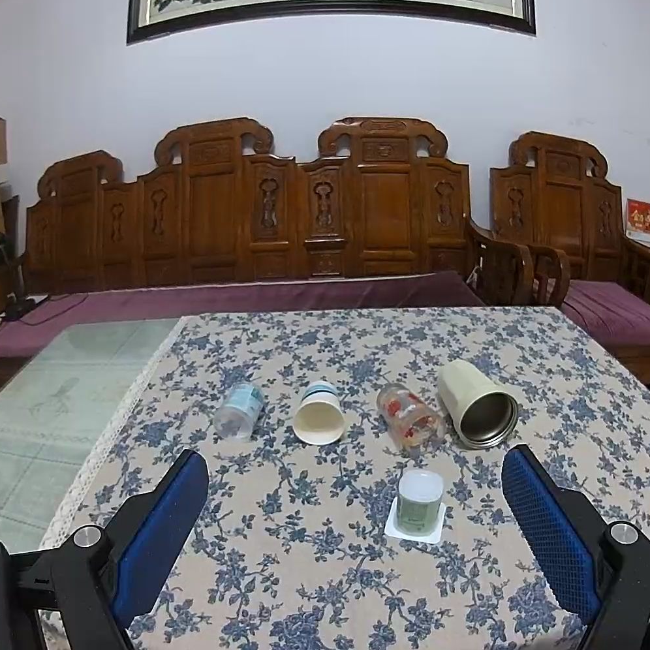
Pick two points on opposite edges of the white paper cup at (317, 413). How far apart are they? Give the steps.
Physical size ≈ 7.1 cm
Endpoints: (292, 421), (341, 407)
Apparent size = √((341 − 292)² + (421 − 407)²) = 51 px
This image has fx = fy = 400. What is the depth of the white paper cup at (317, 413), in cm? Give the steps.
Distance from the camera = focal length × physical size ÷ apparent size = 400 × 7.1 ÷ 51 = 55.7 cm
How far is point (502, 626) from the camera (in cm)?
29.1
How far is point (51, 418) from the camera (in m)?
0.56
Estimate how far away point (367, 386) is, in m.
0.68
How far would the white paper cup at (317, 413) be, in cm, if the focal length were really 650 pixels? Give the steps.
Distance from the camera = focal length × physical size ÷ apparent size = 650 × 7.1 ÷ 51 = 90.5 cm
